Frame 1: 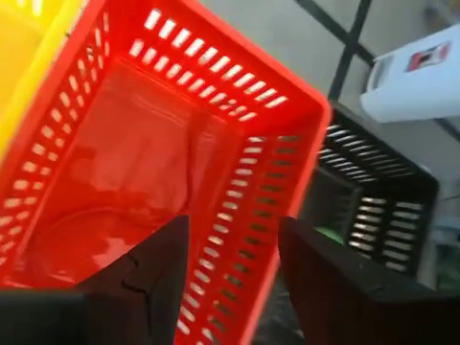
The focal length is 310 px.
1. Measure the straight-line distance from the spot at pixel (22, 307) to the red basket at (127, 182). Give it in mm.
~136 millimetres.
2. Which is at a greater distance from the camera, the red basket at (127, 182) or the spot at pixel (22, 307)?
The red basket at (127, 182).
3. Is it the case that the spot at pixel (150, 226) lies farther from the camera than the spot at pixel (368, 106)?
No.
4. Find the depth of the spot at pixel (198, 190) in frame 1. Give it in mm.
~182 millimetres.
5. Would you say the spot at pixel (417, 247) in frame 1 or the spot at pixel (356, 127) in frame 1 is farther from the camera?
The spot at pixel (417, 247) in frame 1.
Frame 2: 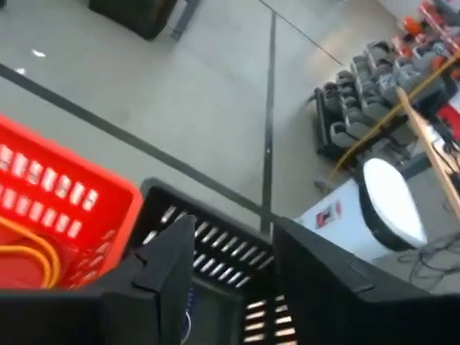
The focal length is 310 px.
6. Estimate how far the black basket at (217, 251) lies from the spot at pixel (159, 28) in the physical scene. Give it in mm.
~2206 millimetres.
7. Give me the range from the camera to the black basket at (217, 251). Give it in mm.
~185 millimetres.
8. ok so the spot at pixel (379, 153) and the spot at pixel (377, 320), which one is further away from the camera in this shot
The spot at pixel (379, 153).
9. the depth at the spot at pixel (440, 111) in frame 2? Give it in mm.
~1920 millimetres.
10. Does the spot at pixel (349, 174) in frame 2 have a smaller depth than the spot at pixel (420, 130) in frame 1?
No.
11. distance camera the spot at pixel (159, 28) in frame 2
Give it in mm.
~2078 millimetres.
